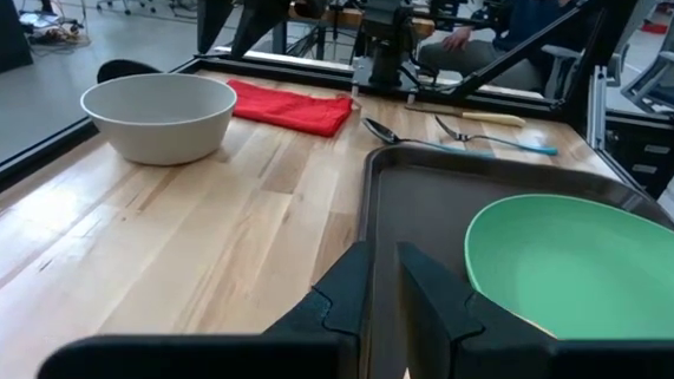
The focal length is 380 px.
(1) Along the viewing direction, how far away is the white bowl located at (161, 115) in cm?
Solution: about 54.0 cm
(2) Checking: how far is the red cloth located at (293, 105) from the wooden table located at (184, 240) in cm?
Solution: about 34.5 cm
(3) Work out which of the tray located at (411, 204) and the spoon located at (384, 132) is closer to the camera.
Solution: the tray
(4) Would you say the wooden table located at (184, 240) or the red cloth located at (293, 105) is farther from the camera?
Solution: the red cloth
